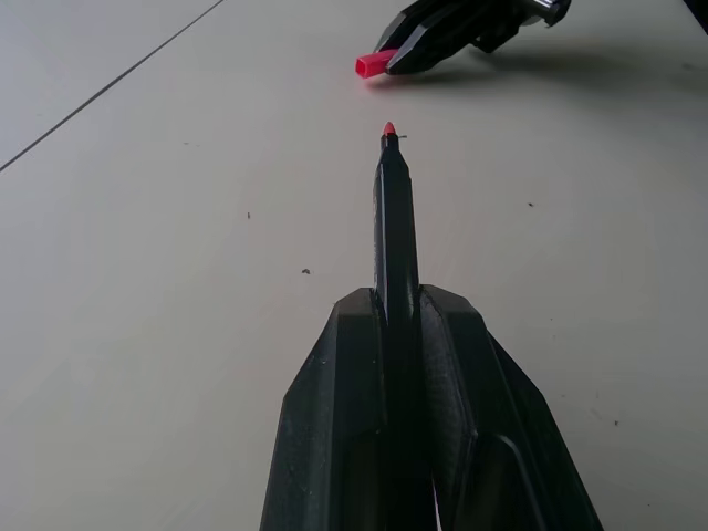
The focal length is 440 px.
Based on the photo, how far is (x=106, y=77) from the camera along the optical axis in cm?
24.4

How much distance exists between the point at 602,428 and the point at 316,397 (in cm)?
11.7

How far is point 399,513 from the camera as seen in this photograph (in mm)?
67

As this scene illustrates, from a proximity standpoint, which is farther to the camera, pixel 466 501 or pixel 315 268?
pixel 315 268

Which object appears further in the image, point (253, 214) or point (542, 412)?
point (253, 214)

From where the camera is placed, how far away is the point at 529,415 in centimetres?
6.1

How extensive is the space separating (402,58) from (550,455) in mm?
240

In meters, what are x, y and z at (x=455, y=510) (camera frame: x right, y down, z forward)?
(0.014, 0.035, 0.062)

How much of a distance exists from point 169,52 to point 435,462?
0.937 ft

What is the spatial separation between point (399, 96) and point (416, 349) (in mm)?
208

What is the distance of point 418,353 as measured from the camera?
81 mm

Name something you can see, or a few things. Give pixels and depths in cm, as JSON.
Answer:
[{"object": "marker", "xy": [395, 221], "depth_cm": 9.6}]

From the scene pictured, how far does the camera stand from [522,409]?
0.062m

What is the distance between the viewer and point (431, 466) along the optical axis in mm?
71

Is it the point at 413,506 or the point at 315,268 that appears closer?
the point at 413,506

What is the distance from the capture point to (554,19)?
0.784ft

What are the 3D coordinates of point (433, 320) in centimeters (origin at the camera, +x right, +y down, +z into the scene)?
(1.4, 0.9, 7.6)

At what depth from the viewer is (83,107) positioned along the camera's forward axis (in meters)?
0.225
